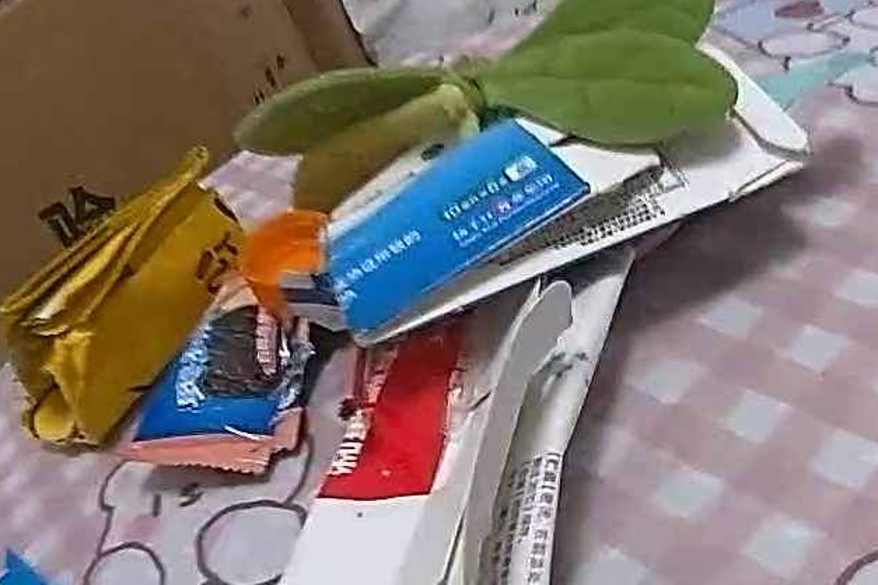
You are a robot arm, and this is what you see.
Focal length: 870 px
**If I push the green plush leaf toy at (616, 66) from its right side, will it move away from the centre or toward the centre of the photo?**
toward the centre

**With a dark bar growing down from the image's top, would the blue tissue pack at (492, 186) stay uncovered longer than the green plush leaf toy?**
yes

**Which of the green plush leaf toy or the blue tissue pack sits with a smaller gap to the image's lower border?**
the blue tissue pack

